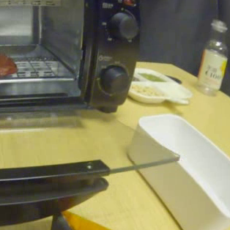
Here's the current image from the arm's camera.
In this picture, how far from the camera is the small dish at (157, 85)? [inches] Reply in plain English.
The small dish at (157, 85) sits about 18.5in away.
Depth of the spot at (8, 137) from the viewer? [inches] Reply in plain English.
The depth is 9.5in.
At what distance from the camera does the spot at (137, 85) appear? [inches] Reply in plain English.
Roughly 17.8in.
So how far away from us is the spot at (181, 173) in this picture? [inches] Reply in plain English.
About 7.5in.
